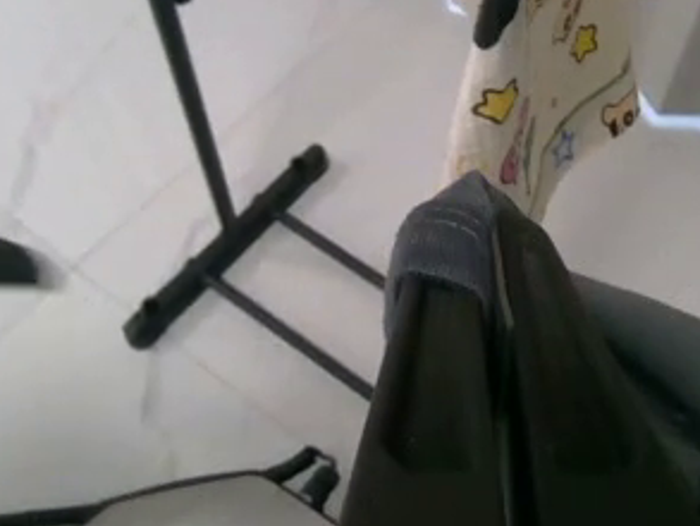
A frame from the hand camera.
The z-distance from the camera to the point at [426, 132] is 1257 mm.
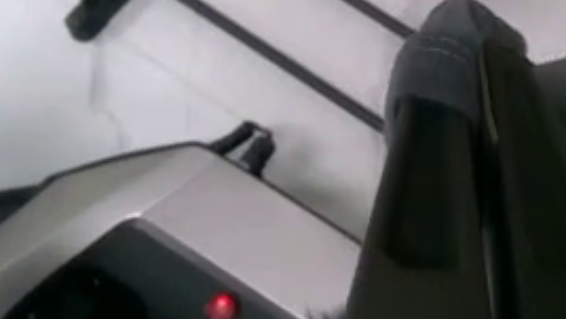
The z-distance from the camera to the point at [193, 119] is 990 mm.
